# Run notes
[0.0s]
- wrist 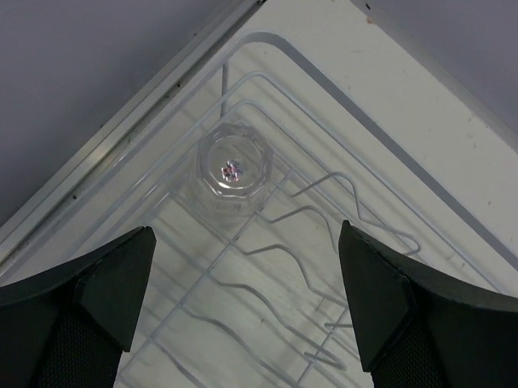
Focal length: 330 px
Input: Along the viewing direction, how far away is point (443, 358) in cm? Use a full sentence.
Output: The range from the camera to point (443, 358) is 6.6 cm.
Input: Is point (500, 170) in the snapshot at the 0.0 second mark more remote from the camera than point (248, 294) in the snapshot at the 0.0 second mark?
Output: Yes.
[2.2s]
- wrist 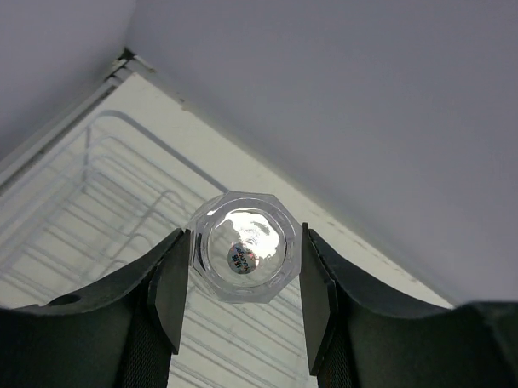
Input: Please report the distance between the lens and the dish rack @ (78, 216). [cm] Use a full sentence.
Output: The distance between the lens and the dish rack @ (78, 216) is 37.4 cm.
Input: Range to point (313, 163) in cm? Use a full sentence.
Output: Along the camera's viewing axis, point (313, 163) is 58.5 cm out.
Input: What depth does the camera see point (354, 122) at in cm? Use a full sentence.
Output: The photo places point (354, 122) at a depth of 50.3 cm.
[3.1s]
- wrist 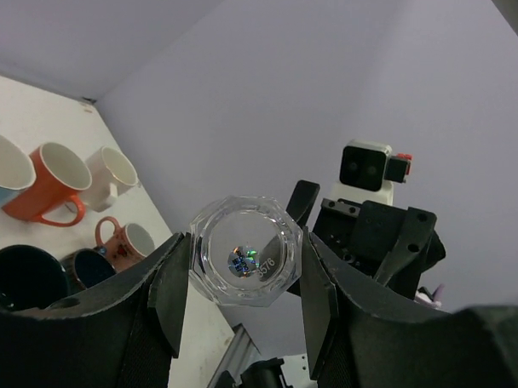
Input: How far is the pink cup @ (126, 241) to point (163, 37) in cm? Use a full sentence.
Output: The 3D distance between the pink cup @ (126, 241) and point (163, 37) comes to 57.5 cm.
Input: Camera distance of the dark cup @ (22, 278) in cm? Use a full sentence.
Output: The dark cup @ (22, 278) sits 37.5 cm from the camera.
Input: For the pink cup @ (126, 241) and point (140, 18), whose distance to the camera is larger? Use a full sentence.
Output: Of the pink cup @ (126, 241) and point (140, 18), the camera is farther from point (140, 18).
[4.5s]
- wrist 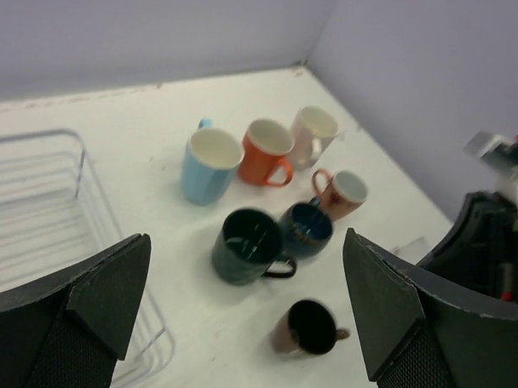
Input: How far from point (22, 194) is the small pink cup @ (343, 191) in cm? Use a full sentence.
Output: Measured point to point, the small pink cup @ (343, 191) and point (22, 194) are 48.7 cm apart.
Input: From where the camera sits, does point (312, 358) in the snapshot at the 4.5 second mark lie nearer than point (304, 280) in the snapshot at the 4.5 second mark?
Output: Yes.
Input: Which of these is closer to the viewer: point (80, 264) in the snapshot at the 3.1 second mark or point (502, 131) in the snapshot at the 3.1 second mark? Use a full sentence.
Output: When point (80, 264) in the snapshot at the 3.1 second mark and point (502, 131) in the snapshot at the 3.1 second mark are compared by distance to the camera, the closer is point (80, 264) in the snapshot at the 3.1 second mark.
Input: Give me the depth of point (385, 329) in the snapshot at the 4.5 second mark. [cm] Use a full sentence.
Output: Point (385, 329) in the snapshot at the 4.5 second mark sits 9.2 cm from the camera.
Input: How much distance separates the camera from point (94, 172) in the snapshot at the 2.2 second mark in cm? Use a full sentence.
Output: The camera is separated from point (94, 172) in the snapshot at the 2.2 second mark by 40.8 cm.
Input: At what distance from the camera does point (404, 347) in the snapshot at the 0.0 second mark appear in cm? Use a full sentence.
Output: The photo places point (404, 347) in the snapshot at the 0.0 second mark at a depth of 8.5 cm.
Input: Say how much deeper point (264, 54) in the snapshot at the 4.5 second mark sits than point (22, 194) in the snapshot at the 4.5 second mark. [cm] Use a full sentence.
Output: From the viewpoint, point (264, 54) in the snapshot at the 4.5 second mark is farther than point (22, 194) in the snapshot at the 4.5 second mark by approximately 39.7 cm.
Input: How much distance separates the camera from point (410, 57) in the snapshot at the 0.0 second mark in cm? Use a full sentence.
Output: Seen from the camera, point (410, 57) in the snapshot at the 0.0 second mark lies at a depth of 35.5 cm.
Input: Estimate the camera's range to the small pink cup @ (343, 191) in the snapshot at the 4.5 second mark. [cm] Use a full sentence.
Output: The z-distance from the camera to the small pink cup @ (343, 191) in the snapshot at the 4.5 second mark is 57.1 cm.
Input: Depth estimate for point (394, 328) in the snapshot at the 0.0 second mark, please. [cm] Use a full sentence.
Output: In camera coordinates, point (394, 328) in the snapshot at the 0.0 second mark has a depth of 9.2 cm.
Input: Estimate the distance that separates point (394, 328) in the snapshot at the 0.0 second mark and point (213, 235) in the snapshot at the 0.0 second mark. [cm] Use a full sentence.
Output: Taking depth into account, point (394, 328) in the snapshot at the 0.0 second mark and point (213, 235) in the snapshot at the 0.0 second mark are 19.8 cm apart.
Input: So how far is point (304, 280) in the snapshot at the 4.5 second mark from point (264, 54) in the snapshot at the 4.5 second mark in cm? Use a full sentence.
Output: Point (264, 54) in the snapshot at the 4.5 second mark lies at a distance from point (304, 280) in the snapshot at the 4.5 second mark of about 59.9 cm.
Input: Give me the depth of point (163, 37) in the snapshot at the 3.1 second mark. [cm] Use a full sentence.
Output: From where the picture was taken, point (163, 37) in the snapshot at the 3.1 second mark is about 84.7 cm away.
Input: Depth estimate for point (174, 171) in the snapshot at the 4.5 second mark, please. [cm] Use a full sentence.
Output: Measured from the camera, point (174, 171) in the snapshot at the 4.5 second mark is 57.1 cm away.
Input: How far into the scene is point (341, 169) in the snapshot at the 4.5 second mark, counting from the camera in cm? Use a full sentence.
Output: Relative to the camera, point (341, 169) in the snapshot at the 4.5 second mark sits at a depth of 72.6 cm.
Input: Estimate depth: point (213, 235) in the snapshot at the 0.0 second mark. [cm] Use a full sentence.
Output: Measured from the camera, point (213, 235) in the snapshot at the 0.0 second mark is 27.5 cm away.
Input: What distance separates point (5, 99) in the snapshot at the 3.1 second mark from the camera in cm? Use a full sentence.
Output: The z-distance from the camera to point (5, 99) in the snapshot at the 3.1 second mark is 59.4 cm.
